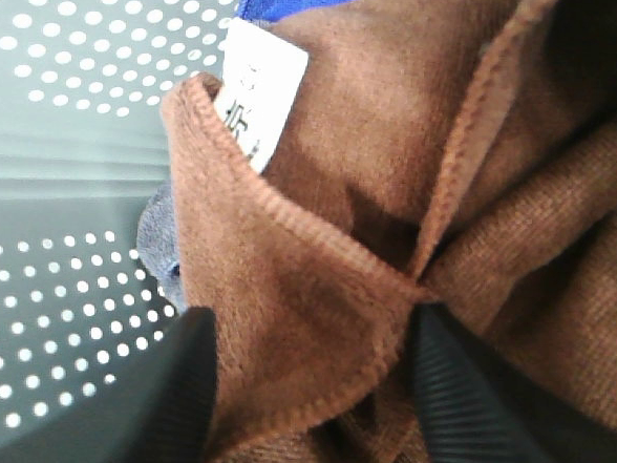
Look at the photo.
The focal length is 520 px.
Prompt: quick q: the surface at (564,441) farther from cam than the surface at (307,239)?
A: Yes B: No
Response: B

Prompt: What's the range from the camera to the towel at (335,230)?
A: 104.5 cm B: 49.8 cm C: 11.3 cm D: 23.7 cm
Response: C

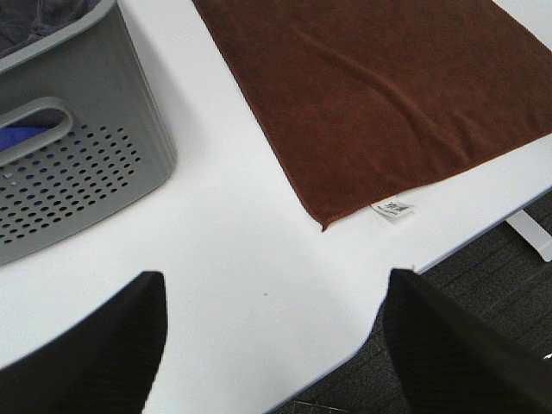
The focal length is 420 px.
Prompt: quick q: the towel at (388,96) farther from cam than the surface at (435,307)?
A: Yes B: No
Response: A

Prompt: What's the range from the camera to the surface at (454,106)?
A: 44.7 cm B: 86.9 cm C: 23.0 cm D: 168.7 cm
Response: A

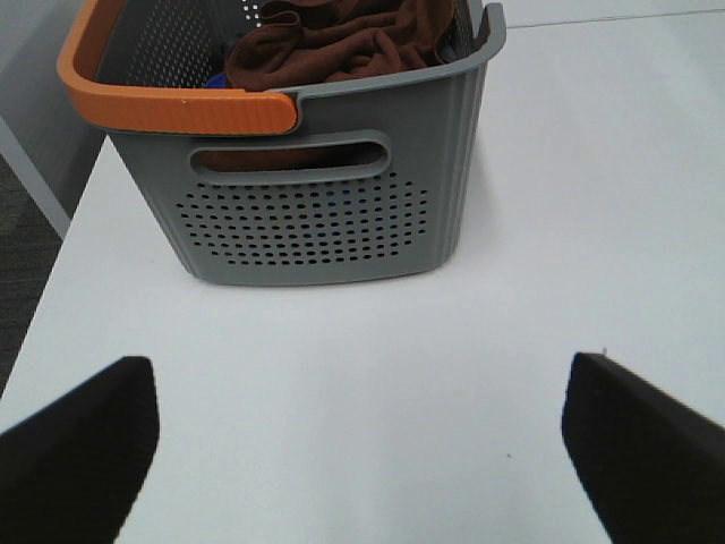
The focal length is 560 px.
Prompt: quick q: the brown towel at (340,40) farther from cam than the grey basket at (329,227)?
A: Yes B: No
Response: A

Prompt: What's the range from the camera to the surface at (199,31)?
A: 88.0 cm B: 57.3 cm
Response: B

